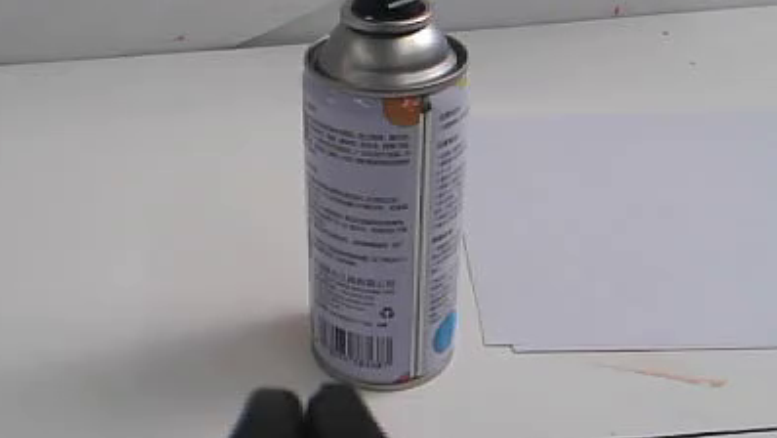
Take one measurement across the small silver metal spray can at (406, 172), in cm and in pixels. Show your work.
Physical size ≈ 5.6 cm
Edge pixels: (305, 172), (463, 172)
Apparent size = 463 - 305 = 158 px
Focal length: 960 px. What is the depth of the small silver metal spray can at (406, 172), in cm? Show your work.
Depth = focal length · physical size / apparent size = 960 · 5.6 / 158 = 34.0 cm
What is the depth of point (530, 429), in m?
0.37
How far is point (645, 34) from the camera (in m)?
0.67
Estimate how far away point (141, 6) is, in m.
0.66
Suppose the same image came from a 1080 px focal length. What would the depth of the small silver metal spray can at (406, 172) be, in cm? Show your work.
Depth = focal length · physical size / apparent size = 1080 · 5.6 / 158 = 38.3 cm
